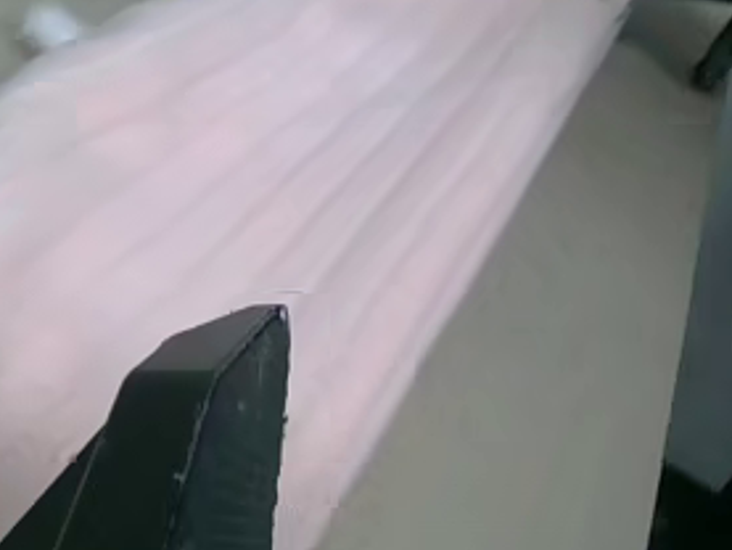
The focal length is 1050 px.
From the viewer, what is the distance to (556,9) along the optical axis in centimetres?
37.5

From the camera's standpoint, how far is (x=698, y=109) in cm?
42.4

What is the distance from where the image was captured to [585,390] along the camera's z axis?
0.272 m

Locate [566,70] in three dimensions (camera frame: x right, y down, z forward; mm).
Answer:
(69, -71, 355)

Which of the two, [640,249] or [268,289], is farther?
[640,249]

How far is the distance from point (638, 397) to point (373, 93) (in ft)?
0.371

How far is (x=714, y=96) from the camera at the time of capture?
0.442m

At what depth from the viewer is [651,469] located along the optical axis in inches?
10.41

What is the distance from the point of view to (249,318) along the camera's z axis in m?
0.102

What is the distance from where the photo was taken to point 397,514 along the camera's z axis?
21.8cm

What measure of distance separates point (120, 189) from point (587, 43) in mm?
202

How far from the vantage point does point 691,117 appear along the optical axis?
41.6 centimetres

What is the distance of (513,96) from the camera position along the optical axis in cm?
33.0

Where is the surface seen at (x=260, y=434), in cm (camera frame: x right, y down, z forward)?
(-0.9, 1.4, 9.4)

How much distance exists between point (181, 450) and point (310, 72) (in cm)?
23.0

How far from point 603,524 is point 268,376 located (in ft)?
0.540

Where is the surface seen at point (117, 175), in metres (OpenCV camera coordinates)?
(-0.055, -0.022, 0.236)

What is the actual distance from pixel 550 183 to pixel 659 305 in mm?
52

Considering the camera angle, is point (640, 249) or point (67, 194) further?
point (640, 249)

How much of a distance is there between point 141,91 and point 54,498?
0.646 feet
